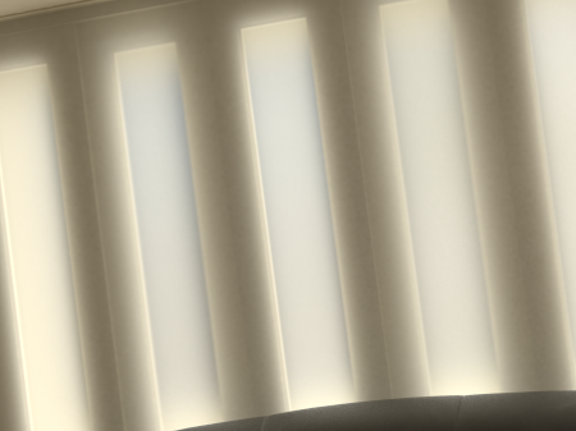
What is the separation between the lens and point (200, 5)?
450 cm

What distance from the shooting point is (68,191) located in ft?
15.3

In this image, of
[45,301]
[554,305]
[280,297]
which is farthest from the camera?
[45,301]

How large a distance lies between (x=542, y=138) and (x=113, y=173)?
170 cm

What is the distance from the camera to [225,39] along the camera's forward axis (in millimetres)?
4472

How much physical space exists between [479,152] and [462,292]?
52cm

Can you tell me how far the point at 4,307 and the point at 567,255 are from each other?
228 centimetres

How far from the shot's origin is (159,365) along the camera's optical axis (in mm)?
4551

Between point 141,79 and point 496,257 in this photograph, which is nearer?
point 496,257

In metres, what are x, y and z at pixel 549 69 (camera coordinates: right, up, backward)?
(0.96, 0.54, -4.10)

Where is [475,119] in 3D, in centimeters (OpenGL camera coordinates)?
(70, 36, -418)

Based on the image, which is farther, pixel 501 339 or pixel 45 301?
pixel 45 301

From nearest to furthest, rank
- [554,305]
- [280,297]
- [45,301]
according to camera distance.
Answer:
1. [554,305]
2. [280,297]
3. [45,301]

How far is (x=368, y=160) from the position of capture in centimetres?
430

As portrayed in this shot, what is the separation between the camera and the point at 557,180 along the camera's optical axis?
4092 mm

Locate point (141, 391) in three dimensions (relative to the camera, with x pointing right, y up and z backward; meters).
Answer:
(-0.58, -0.70, -4.57)

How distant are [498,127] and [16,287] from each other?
6.77 feet

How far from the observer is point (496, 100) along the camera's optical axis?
13.6 feet

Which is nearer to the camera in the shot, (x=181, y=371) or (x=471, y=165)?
(x=471, y=165)

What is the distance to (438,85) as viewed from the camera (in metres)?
4.22

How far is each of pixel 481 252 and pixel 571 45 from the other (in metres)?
0.83

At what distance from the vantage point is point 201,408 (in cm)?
450

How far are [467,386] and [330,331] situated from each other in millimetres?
562
